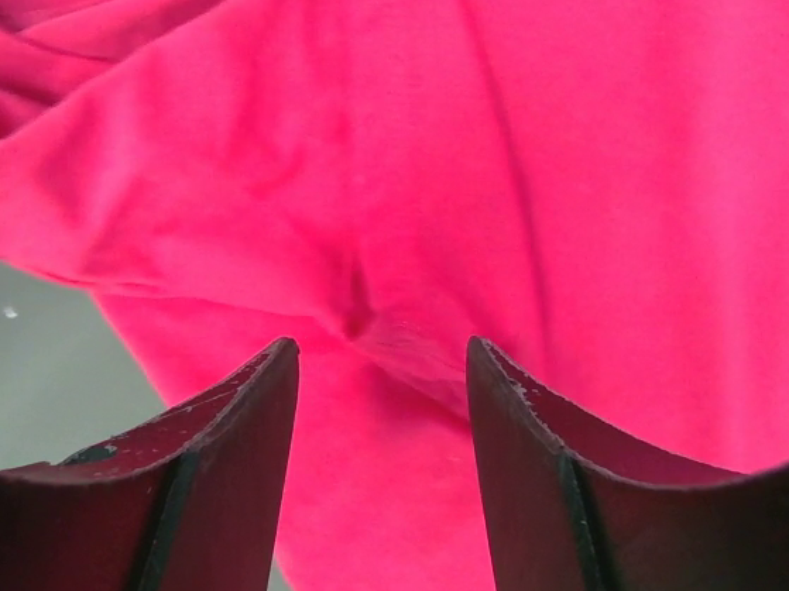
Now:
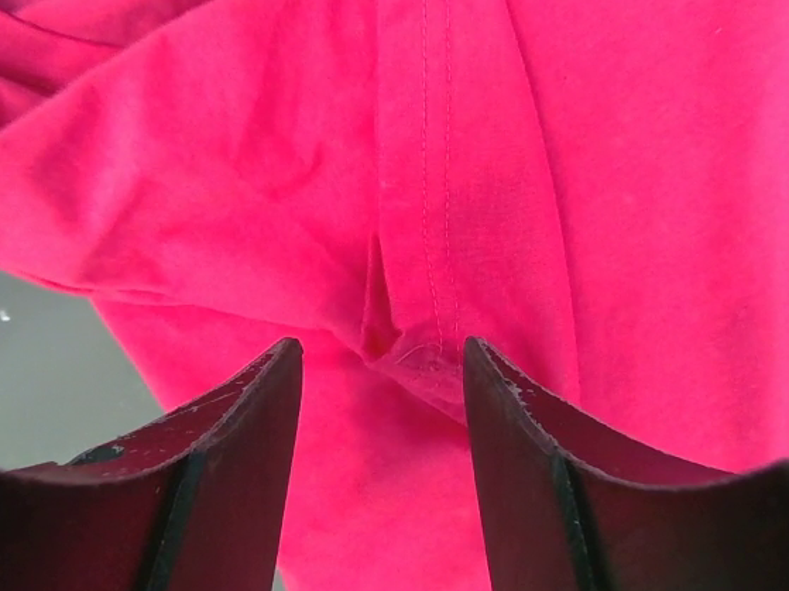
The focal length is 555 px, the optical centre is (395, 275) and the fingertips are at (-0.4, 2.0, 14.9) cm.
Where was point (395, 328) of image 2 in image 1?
[372, 311]
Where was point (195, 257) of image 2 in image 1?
[187, 251]
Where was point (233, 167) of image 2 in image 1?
[221, 167]
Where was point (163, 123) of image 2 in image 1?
[155, 129]
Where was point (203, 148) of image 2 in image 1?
[193, 151]
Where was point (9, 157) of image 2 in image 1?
[15, 161]
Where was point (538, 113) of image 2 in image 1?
[498, 111]
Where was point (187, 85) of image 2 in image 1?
[176, 94]
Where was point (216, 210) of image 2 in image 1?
[206, 208]
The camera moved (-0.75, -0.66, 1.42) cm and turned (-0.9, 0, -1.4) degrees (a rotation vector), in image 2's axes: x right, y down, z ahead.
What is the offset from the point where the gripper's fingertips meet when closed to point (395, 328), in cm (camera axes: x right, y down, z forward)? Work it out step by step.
Match in image 1: (372, 311)
Lens distortion: small
With the camera's turn undone = (372, 311) rotated by (0.9, 0, 1.4) degrees = (371, 302)
Shift in y = 302 - 328 = -26 px
Pixels from centre = 302 - 275 = 27 px
Depth = (focal length * move down - pixels from centre * move ahead) / shift = (555 * (-0.66) - 27 * 1.42) / (-26) = (-366.3 - 38.34) / (-26) = -404.64 / (-26) = 15.6 cm
Right of the camera = (x - centre x) * depth / focal length = (395 - 395) * 15.6 / 555 = 0.0 cm
Down from the camera = (y - centre y) * depth / focal length = (328 - 275) * 15.6 / 555 = 1.5 cm
From the fingertips = (right, down, depth) - fingertips = (0.0, 1.5, 15.6) - (-0.4, 2.0, 14.9) = (0.4, -0.5, 0.7) cm
Between the fingers? maybe
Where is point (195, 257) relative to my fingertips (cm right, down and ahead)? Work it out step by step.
Match in image 1: (187, 251)
Lens distortion: small
With the camera's turn undone = (187, 251) rotated by (0.9, 0, 1.4) degrees = (188, 237)
Shift in y = 237 - 257 = -20 px
Pixels from centre = 237 - 275 = -38 px
Depth = (focal length * move down - pixels from centre * move ahead) / shift = (555 * (-0.66) - (-38) * 1.42) / (-20) = (-366.3 - (-53.96)) / (-20) = -312.34 / (-20) = 15.6 cm
Right of the camera = (x - centre x) * depth / focal length = (195 - 395) * 15.6 / 555 = -5.6 cm
Down from the camera = (y - centre y) * depth / focal length = (257 - 275) * 15.6 / 555 = -0.5 cm
From the fingertips = (right, down, depth) - fingertips = (-5.6, -0.5, 15.6) - (-0.4, 2.0, 14.9) = (-5.2, -2.5, 0.7) cm
Between the fingers? no
